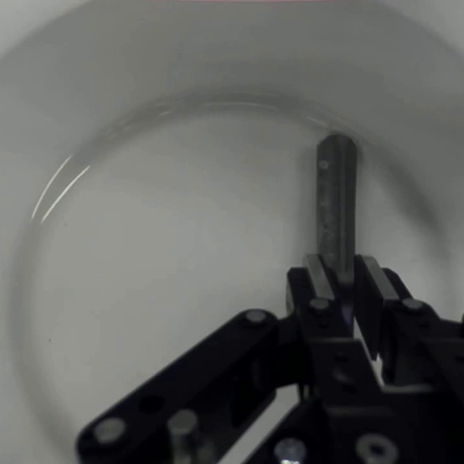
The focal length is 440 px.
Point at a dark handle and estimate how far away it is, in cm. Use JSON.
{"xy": [336, 200], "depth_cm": 17.2}
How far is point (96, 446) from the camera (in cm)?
7.7
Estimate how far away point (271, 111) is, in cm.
18.0
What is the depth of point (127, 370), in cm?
18.4
